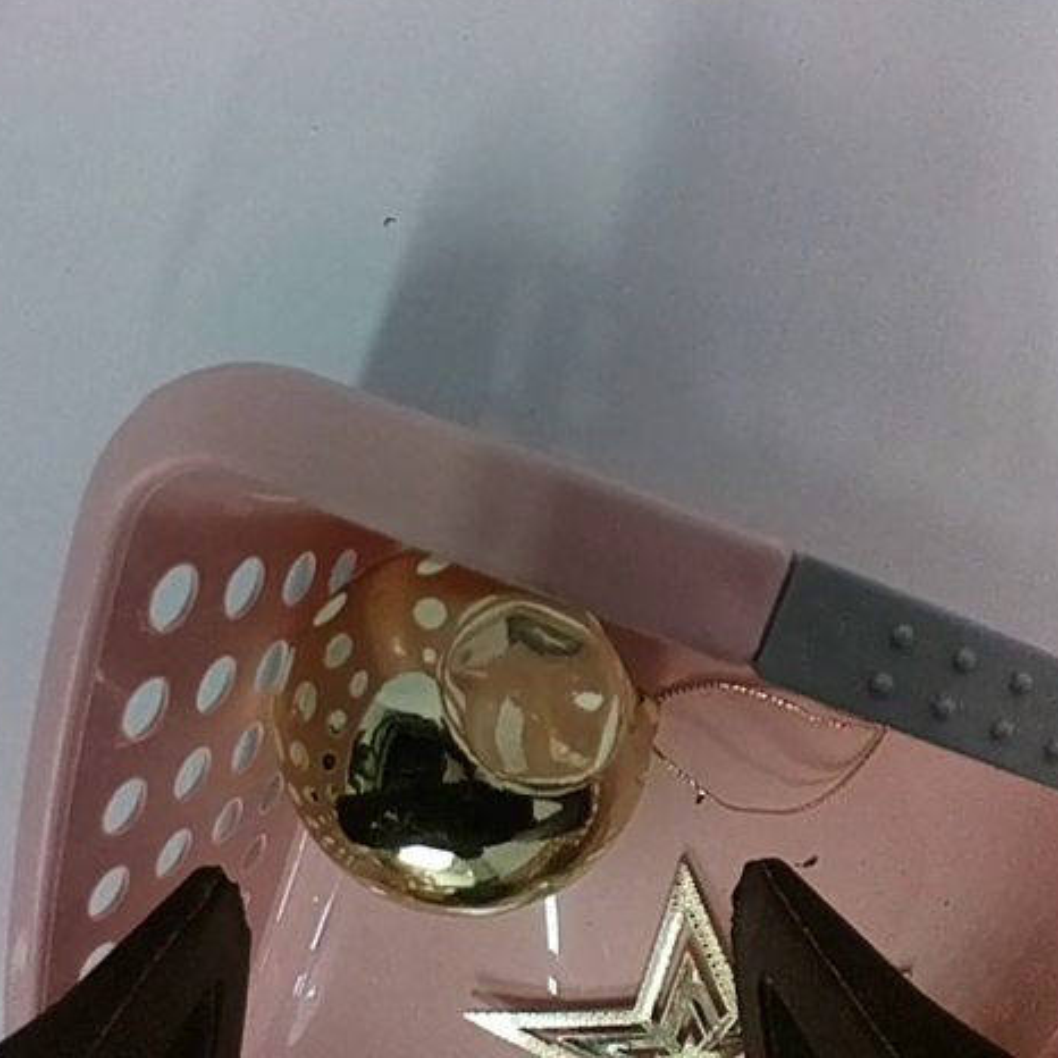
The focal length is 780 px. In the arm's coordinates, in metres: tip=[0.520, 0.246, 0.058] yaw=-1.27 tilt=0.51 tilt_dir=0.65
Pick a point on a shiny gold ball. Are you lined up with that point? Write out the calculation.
Shiny gold ball: pixel (462, 723)
Where the gripper would land: (499, 892)
Error right in the image ≈ -0.003 m
Error up in the image ≈ 0.026 m
Image right, in the arm's axes = (cos(yaw), sin(yaw)) = (cos(-1.27), sin(-1.27)) = (0.296, -0.955)
Image up, in the arm's axes = (-sin(yaw), cos(yaw)) = (0.955, 0.296)
Move = error right × image right + error up × image up = -0.003 × (0.296, -0.955) + 0.026 × (0.955, 0.296) = (0.024, 0.011) m
Target = tip + move = (0.520, 0.246) + (0.024, 0.011) = (0.544, 0.257) m
Distance to move = √(0.024² + 0.011²) = 0.026 m
Lined up (within 0.02 m)? 0.026 ≥ 0.02, so no
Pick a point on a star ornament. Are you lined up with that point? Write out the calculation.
Star ornament: pixel (684, 1011)
Where the gripper would land: (499, 892)
Error right in the image ≈ 0.031 m
Error up in the image ≈ -0.052 m
Image right, in the arm's axes = (cos(yaw), sin(yaw)) = (cos(-1.27), sin(-1.27)) = (0.296, -0.955)
Image up, in the arm's axes = (-sin(yaw), cos(yaw)) = (0.955, 0.296)
Move = error right × image right + error up × image up = 0.031 × (0.296, -0.955) + (-0.052) × (0.955, 0.296) = (-0.040, -0.045) m
Target = tip + move = (0.520, 0.246) + (-0.040, -0.045) = (0.480, 0.201) m
Distance to move = √((-0.040)² + (-0.045)²) = 0.060 m
Lined up (within 0.02 m)? 0.060 ≥ 0.02, so no
